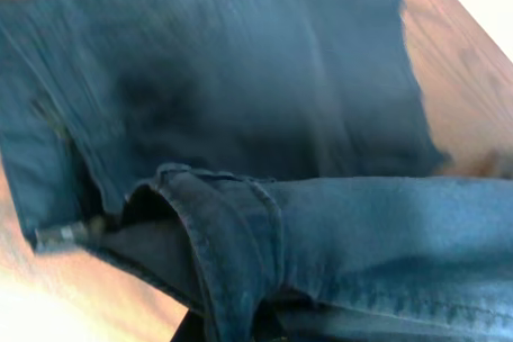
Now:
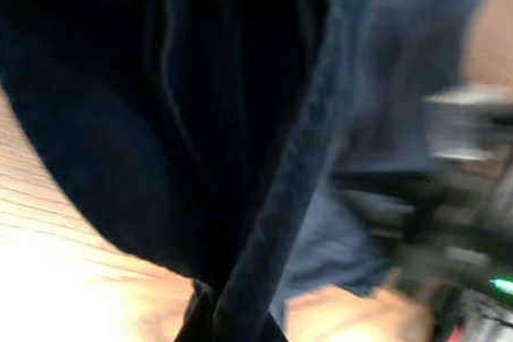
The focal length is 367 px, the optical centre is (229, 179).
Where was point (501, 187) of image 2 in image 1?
hidden
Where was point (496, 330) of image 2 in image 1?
out of view
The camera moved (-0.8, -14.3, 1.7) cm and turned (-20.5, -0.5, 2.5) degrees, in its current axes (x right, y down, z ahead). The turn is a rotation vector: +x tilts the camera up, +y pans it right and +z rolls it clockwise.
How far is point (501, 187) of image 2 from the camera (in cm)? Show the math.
Match in image 1: hidden, so can't triangulate
Estimated depth ≈ 48.6 cm
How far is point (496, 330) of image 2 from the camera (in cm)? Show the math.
Match in image 1: out of view, so can't triangulate
Estimated depth ≈ 46.2 cm
